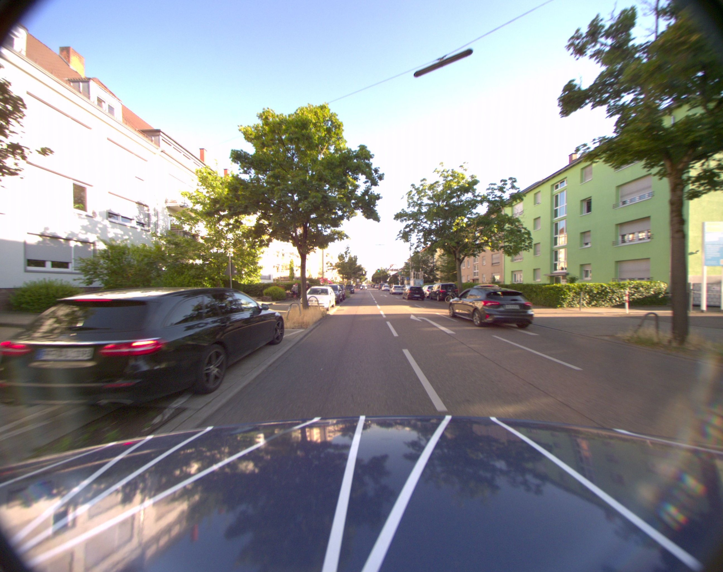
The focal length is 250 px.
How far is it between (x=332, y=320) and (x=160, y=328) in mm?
9369

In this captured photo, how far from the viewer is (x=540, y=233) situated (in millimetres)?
26724

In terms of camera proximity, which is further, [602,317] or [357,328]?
[602,317]

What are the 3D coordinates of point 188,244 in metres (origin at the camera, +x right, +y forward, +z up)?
(-10.04, 14.59, 2.56)

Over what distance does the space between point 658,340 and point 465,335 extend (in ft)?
15.1

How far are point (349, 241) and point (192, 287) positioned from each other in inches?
374

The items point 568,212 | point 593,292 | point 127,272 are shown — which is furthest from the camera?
point 568,212

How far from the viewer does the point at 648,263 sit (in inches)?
661

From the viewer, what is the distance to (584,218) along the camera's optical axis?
2134 cm

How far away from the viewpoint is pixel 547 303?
1570 centimetres

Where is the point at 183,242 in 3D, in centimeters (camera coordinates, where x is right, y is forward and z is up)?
(-1168, 1648, 302)

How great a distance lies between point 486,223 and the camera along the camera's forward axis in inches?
794

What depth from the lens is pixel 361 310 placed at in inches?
651

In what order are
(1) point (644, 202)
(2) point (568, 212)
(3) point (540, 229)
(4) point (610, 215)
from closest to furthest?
(1) point (644, 202), (4) point (610, 215), (2) point (568, 212), (3) point (540, 229)

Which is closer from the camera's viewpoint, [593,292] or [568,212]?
[593,292]

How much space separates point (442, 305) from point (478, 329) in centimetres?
1081

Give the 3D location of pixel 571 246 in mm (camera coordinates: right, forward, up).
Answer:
(18621, 22717, 3808)

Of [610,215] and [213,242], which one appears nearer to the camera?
[213,242]

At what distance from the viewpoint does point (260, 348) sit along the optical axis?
17.7 ft

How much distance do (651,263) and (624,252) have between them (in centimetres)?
196

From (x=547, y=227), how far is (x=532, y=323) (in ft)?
77.3

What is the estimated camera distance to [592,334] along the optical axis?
8060 millimetres

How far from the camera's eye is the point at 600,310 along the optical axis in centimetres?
1336
